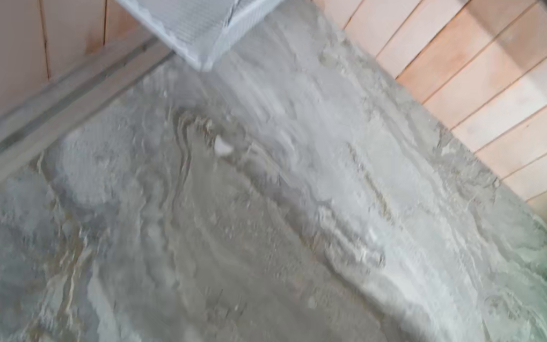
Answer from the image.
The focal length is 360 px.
**Question:** What's the distance from my viewpoint to the point at x=496, y=87?
**Answer:** about 20 inches

**Question:** Compute the depth of the point at x=200, y=303 in camera coordinates.
**Answer:** about 13 inches

**Question:** camera to the point at x=80, y=256 distance pls
**Answer:** about 13 inches

**Question:** Depth estimate for the point at x=437, y=288, please.
**Answer:** about 17 inches

**Question:** In terms of distance to the camera, which is greater: the point at x=147, y=11 or the point at x=487, y=150?
**Answer:** the point at x=487, y=150

